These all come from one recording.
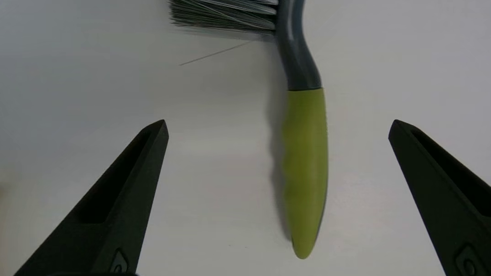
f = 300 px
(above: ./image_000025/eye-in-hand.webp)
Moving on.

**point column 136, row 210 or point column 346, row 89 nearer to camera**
point column 136, row 210

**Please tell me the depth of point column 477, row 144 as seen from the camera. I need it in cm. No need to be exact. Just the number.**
21

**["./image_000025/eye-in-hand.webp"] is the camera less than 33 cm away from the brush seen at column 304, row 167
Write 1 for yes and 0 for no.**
1

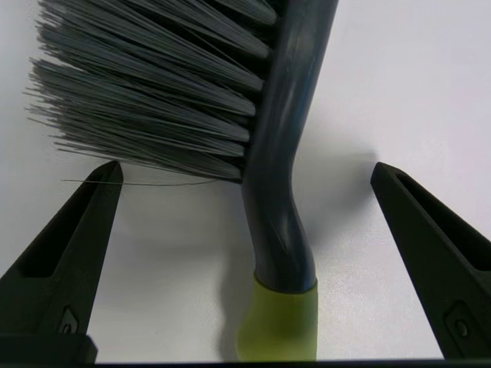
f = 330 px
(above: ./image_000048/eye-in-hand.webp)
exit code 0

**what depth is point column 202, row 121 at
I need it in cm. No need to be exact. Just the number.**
9

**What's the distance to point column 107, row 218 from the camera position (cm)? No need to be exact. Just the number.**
10

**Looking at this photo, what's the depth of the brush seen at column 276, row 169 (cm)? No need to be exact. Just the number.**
10

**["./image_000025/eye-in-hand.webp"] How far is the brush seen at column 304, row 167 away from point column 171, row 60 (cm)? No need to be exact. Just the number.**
11

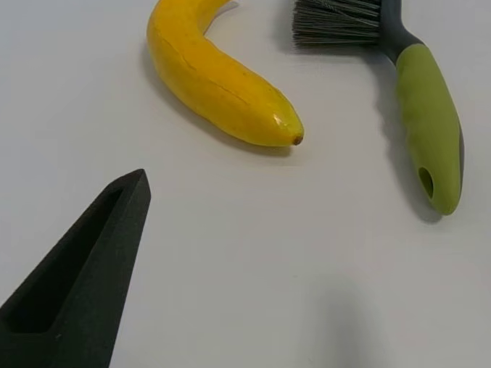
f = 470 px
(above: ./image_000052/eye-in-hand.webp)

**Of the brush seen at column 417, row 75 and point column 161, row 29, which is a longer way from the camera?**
point column 161, row 29

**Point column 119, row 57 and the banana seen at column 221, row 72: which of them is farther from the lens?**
point column 119, row 57

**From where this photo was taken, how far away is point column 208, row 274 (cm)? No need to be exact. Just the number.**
21

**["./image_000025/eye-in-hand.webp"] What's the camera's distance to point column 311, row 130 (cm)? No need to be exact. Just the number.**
17

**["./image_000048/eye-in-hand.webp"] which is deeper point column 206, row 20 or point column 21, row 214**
point column 21, row 214

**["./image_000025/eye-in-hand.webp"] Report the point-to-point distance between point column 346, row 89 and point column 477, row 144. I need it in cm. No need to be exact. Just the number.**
11

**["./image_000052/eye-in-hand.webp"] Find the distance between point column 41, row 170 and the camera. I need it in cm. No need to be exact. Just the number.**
27

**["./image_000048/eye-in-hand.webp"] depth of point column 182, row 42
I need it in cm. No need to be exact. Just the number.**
9

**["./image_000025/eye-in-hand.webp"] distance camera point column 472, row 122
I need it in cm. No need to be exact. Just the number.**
20

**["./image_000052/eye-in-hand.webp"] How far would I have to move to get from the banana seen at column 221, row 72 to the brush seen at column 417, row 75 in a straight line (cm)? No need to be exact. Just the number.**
11

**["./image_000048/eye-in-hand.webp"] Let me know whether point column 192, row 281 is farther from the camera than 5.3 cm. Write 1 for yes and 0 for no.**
1

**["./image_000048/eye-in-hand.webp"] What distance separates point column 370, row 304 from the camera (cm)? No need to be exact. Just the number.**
14

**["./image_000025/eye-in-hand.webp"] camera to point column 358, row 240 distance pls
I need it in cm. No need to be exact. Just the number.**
22

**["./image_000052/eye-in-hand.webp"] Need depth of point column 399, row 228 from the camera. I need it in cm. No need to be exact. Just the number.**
21

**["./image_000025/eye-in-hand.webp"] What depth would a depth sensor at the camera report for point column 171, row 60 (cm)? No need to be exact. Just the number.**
19

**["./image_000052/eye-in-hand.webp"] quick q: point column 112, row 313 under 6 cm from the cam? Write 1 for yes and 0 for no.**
0

